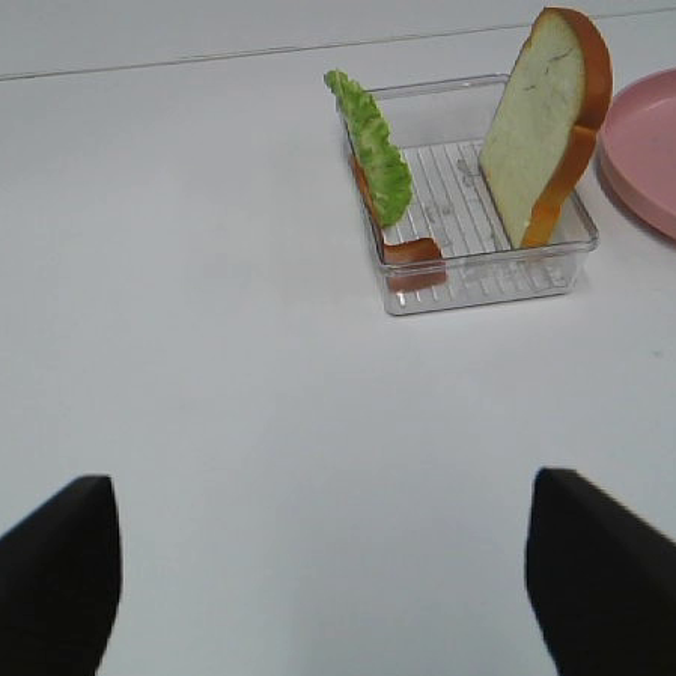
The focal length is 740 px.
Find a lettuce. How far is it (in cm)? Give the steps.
Pixel: (374, 143)
Opposite edges: (351, 79), (400, 218)
Apparent span = sqrt((400 - 351)**2 + (218 - 79)**2) = 147 px
True span ~ 10.1 cm
Distance = focal length * true span / apparent span = 740 * 10.1 / 147 = 50.8 cm
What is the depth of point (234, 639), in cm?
34.7
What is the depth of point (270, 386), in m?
0.443
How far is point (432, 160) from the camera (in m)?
0.579
